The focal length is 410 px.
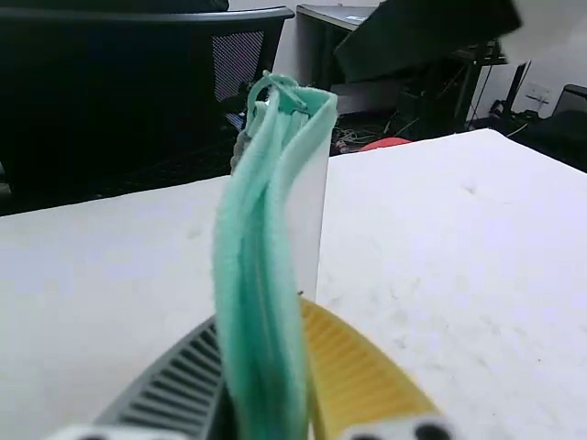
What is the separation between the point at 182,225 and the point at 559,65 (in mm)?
2382

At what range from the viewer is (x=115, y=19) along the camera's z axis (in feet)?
1.687

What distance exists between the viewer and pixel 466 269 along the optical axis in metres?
0.407

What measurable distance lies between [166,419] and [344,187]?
1.450 feet

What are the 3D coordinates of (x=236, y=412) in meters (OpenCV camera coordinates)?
(-0.017, 0.055, 0.119)

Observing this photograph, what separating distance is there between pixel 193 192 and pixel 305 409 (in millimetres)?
401

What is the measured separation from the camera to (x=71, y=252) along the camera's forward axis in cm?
39.6

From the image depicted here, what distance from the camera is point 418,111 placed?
7.044 ft

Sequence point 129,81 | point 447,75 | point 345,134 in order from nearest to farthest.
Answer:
point 129,81, point 447,75, point 345,134

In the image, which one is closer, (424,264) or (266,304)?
(266,304)

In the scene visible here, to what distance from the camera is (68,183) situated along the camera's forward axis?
0.696m

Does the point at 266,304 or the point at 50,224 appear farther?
the point at 50,224

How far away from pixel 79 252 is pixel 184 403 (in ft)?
1.116

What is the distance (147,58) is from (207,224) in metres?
0.295

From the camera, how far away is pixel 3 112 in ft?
1.873

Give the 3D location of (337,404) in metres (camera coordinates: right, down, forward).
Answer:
(0.011, 0.049, 0.110)

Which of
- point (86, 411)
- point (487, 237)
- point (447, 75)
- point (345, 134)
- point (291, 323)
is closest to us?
point (291, 323)

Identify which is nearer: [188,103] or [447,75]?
[188,103]

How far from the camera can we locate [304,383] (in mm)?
124

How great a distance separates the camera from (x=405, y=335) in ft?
1.100

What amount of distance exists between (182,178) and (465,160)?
49.6 cm

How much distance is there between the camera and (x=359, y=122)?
98.45 inches

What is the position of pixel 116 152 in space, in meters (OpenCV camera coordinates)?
(-0.296, -0.111, 0.688)
